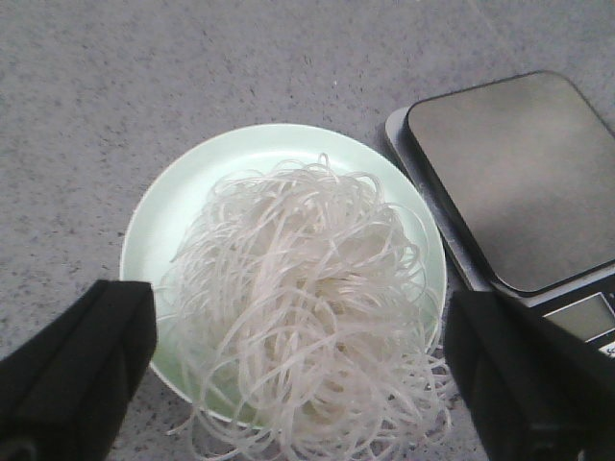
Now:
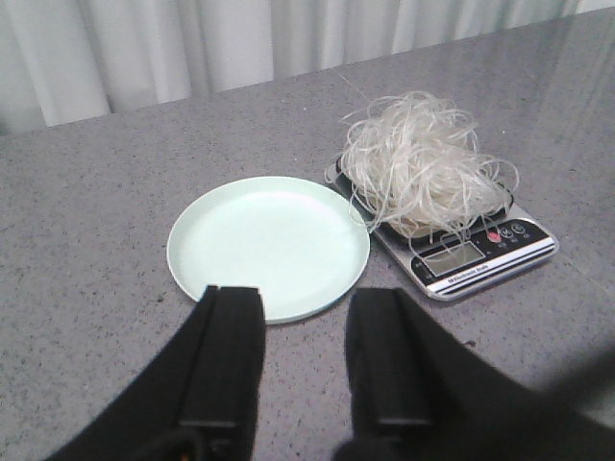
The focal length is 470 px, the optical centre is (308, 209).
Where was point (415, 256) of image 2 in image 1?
hidden
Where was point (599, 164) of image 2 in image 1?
out of view
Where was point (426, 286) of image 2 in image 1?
hidden
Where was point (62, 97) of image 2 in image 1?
out of view
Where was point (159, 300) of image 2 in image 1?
hidden
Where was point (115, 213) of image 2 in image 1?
[49, 153]
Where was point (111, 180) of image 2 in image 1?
[45, 82]
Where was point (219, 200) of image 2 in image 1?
[216, 155]
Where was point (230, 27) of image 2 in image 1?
out of view
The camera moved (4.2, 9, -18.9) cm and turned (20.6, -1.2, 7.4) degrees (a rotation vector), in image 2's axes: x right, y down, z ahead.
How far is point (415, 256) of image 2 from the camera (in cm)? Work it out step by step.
Same point in image 1: hidden, so can't triangulate
Depth ~ 41.7 cm
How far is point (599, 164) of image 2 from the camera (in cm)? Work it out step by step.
Same point in image 1: out of view, so can't triangulate
Depth ~ 56.7 cm
